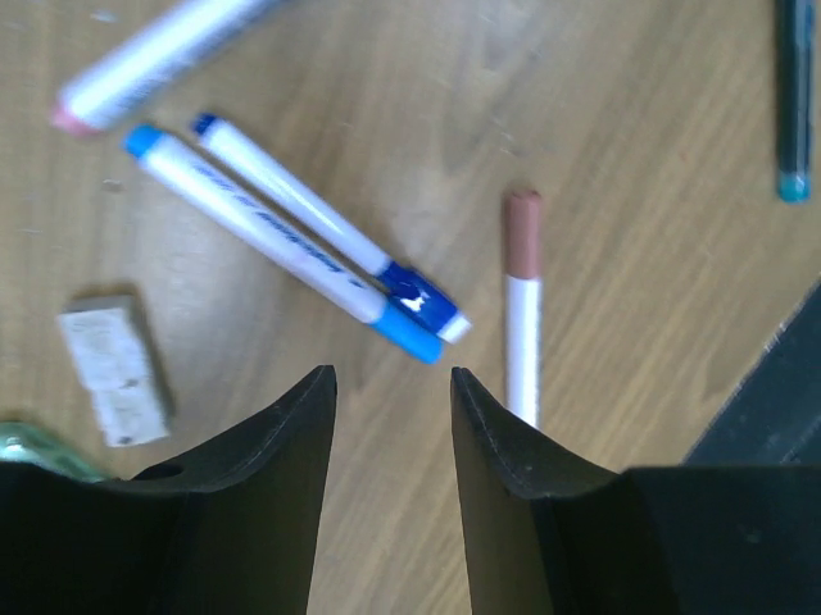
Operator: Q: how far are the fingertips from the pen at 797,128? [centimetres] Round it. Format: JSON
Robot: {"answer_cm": 17}
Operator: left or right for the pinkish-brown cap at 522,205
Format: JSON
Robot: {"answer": "right"}
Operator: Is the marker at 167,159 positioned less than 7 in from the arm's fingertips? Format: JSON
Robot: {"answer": true}
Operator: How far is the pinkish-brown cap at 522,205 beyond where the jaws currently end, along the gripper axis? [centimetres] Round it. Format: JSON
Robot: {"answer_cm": 6}
